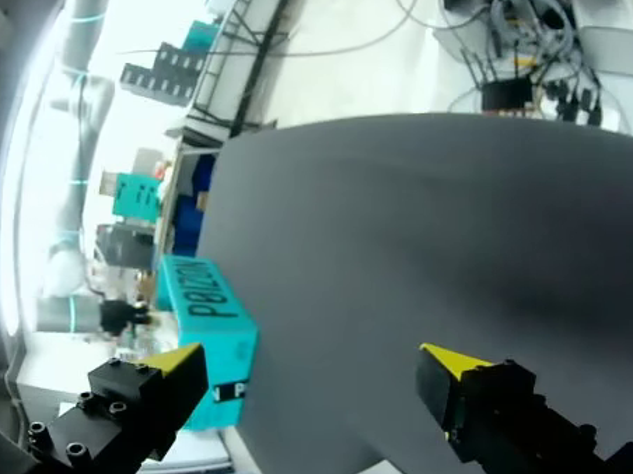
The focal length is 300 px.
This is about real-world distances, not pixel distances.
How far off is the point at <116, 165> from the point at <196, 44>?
145.5 cm

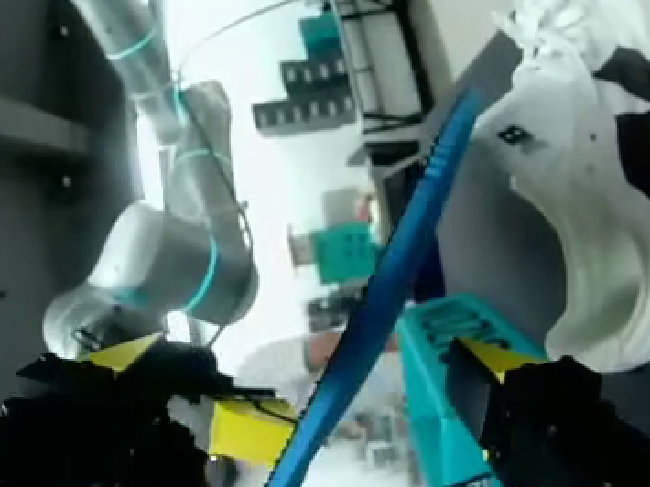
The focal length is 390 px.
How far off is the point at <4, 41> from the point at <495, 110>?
338.3 cm

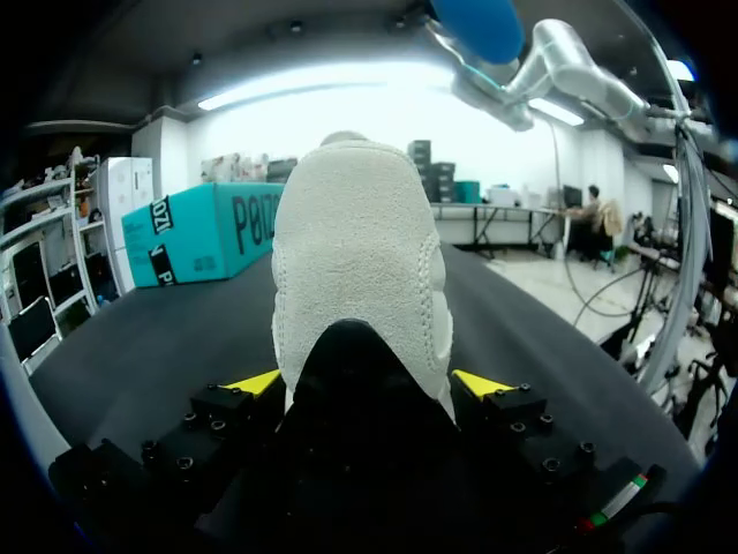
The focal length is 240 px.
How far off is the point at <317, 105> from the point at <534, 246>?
382.5 cm

